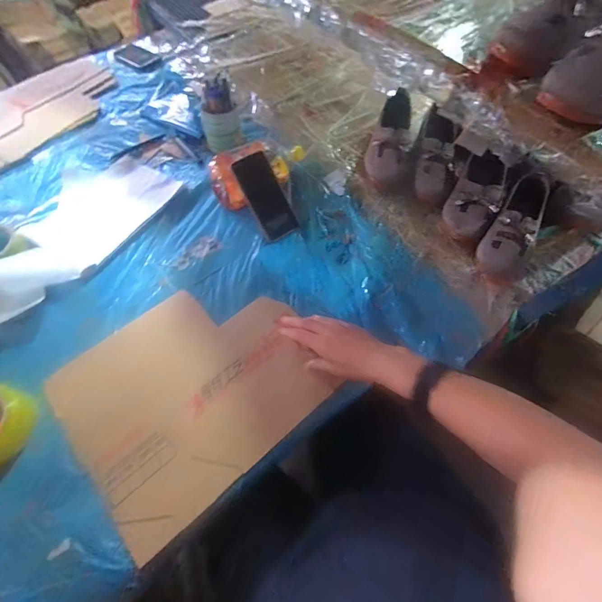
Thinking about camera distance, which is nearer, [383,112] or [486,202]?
[486,202]

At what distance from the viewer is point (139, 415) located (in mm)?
486

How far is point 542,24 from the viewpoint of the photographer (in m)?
0.354

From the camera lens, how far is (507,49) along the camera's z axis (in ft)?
1.212

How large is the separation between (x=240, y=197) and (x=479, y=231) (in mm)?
449

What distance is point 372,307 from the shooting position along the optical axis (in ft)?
1.856

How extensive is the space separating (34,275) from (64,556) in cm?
44.0

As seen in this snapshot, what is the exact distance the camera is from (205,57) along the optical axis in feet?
3.066

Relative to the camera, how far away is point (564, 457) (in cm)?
28.2

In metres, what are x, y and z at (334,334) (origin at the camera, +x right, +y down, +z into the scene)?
(0.048, 0.049, 0.464)

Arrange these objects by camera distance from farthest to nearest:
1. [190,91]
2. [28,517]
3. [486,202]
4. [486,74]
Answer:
[190,91] → [486,202] → [28,517] → [486,74]

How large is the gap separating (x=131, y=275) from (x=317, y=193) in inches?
15.93

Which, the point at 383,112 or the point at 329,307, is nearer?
the point at 329,307

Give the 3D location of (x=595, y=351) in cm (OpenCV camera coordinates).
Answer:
(57.7, 9.9, 62.6)

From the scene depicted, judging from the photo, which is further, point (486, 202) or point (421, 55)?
point (486, 202)

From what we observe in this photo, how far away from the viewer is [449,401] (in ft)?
1.190

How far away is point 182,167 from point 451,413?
2.401 ft

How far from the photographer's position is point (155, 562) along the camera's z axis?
449 millimetres

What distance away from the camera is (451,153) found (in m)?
0.654

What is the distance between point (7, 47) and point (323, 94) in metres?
2.263

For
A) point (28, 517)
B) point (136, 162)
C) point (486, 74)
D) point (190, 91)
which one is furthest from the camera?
point (190, 91)

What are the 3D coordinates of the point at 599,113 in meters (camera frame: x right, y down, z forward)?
(0.313, -0.197, 0.334)

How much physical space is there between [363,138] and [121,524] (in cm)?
83.7
